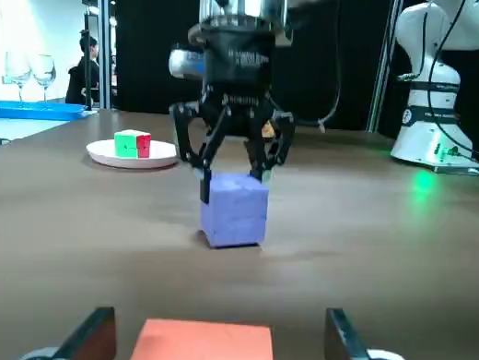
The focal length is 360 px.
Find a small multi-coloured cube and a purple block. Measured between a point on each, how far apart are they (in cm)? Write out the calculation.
Small multi-coloured cube: at (132, 143), depth: about 67.2 cm
Purple block: at (234, 214), depth: about 36.9 cm
Gap across the image: about 23.1 cm
Depth gap = 67.2 - 36.9 = 30.3 cm
Distance = sqrt(gap across the image^2 + depth gap^2) = sqrt(23.1^2 + 30.3^2) = 38.1 cm
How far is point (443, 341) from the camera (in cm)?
27.0
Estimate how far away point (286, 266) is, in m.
0.360
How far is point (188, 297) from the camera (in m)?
0.294
